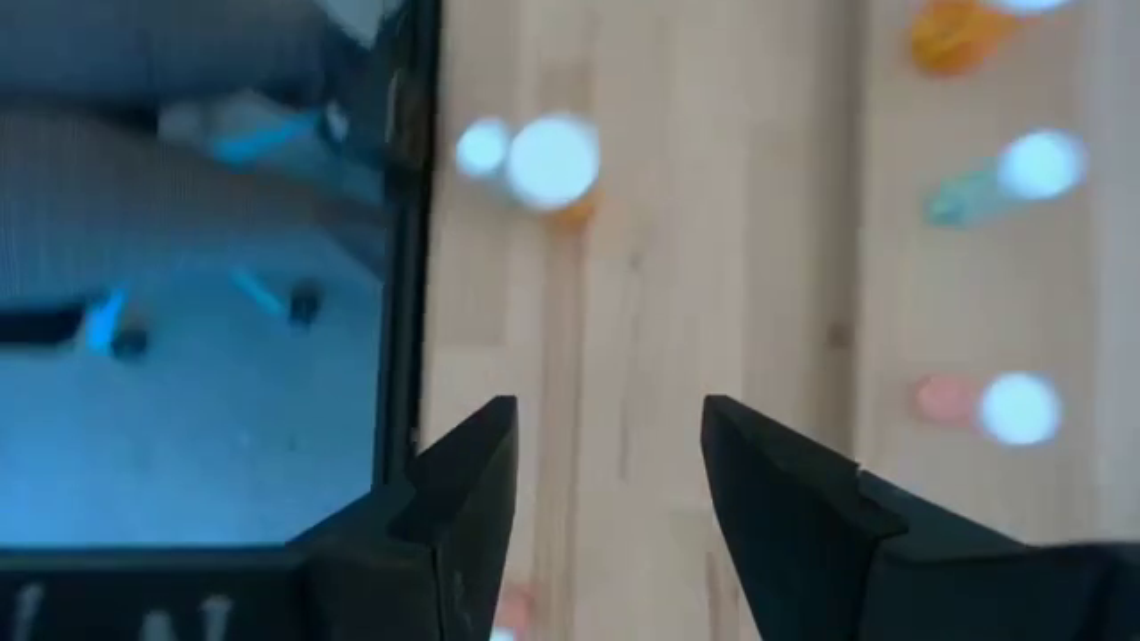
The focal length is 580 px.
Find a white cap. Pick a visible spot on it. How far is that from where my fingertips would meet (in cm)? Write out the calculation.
Where the fingertips would meet: pixel (623, 416), depth ≈ 10.9 cm
White cap: pixel (553, 159), depth ≈ 28.7 cm
Forward = object depth − fingertip depth = 28.7 − 10.9 = 17.8 cm
Right of the fingertips ≈ -1.7 cm
Down from the fingertips ≈ -9.7 cm
Straight-line distance = √(forward² + right² + down²) = √(17.8² + (-1.7)² + (-9.7)²) = 20.3 cm
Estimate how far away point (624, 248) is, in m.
0.347
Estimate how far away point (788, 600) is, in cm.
8.2
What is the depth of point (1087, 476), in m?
0.273
